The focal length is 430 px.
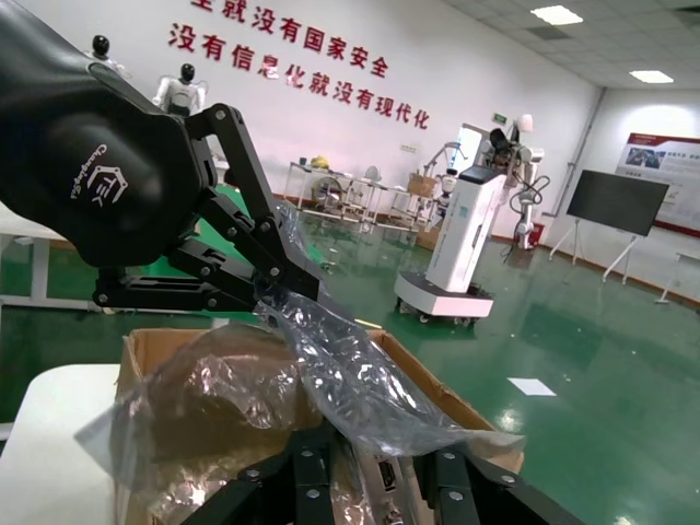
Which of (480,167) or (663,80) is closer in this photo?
(480,167)

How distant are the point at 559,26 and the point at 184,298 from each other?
26.007 feet

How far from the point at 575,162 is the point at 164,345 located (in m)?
9.401

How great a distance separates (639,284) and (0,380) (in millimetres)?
8364

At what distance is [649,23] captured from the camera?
18.435 ft

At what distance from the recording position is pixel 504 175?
305.5 cm

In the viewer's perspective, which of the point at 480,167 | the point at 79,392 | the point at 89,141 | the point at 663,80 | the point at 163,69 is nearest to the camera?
the point at 89,141

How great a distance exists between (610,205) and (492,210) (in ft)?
17.471

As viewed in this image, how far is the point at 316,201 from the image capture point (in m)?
6.557

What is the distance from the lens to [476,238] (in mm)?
3167

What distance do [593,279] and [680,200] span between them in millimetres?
1832

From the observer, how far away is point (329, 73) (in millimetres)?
6471

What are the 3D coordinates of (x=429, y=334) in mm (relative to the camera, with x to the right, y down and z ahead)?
(550, 492, 3070)

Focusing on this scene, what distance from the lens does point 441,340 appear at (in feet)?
9.868

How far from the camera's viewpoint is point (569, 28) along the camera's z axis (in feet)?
20.973

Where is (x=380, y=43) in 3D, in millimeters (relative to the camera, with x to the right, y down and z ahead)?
(432, -3456, 6626)

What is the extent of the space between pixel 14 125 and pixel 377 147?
23.688ft

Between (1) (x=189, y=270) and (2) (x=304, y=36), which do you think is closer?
(1) (x=189, y=270)

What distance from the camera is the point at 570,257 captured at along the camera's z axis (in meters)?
8.093

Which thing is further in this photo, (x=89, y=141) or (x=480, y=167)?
(x=480, y=167)

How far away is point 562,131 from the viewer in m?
8.337

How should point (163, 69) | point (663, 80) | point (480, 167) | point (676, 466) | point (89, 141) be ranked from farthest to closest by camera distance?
point (663, 80)
point (163, 69)
point (480, 167)
point (676, 466)
point (89, 141)

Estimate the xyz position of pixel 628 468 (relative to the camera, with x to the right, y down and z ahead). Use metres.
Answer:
(1.340, 0.988, 2.056)
